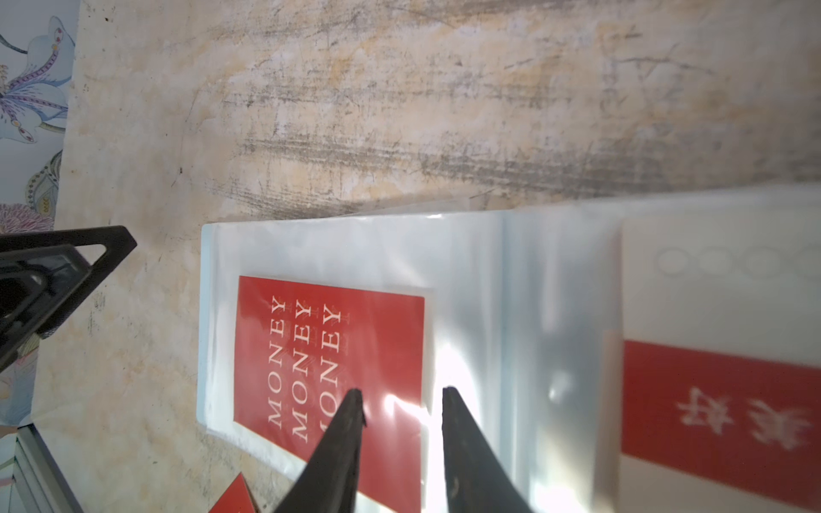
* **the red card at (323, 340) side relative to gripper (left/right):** left
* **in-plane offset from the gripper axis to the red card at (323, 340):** 4.4 cm left / 2.7 cm down
